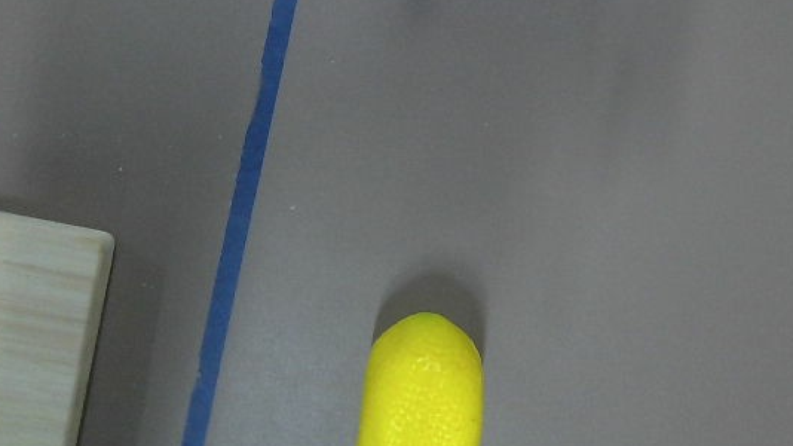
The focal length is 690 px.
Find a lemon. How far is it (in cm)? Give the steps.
Pixel: (422, 399)
Opposite edges: (363, 405), (482, 411)
Size in pixels = √((482 − 363)² + (411 − 405)²) = 119 px
Physical size ≈ 4.9 cm
Depth = focal length × physical size ÷ size in pixels = 690 × 4.9 ÷ 119 = 28.4 cm
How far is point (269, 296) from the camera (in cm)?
31.0
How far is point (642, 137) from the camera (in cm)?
32.3
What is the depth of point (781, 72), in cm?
32.8
